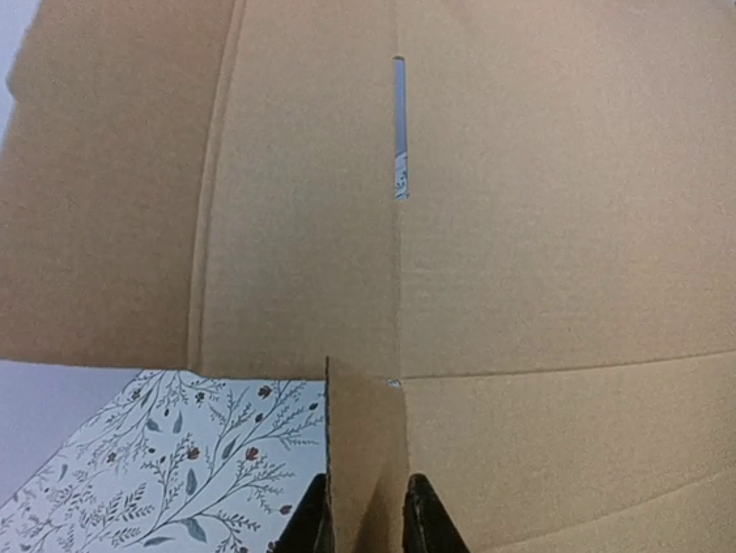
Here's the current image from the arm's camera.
The range from the camera to the point at [153, 466] is 43.1 centimetres.
Looking through the camera, the point at [107, 501] is about 40.8 centimetres away.
Relative to the camera, the point at [272, 507] sits at a depth of 36.8 centimetres.
The camera sees the point at [225, 430] at a depth of 44.3 centimetres.
Looking at the point at [200, 522] and the point at [147, 447], what sits nearer the lens is the point at [200, 522].
The point at [225, 430] lies at a distance from the point at [21, 5] of about 49.9 centimetres.
The distance between the lens and the point at [21, 5] is 29.6 centimetres.
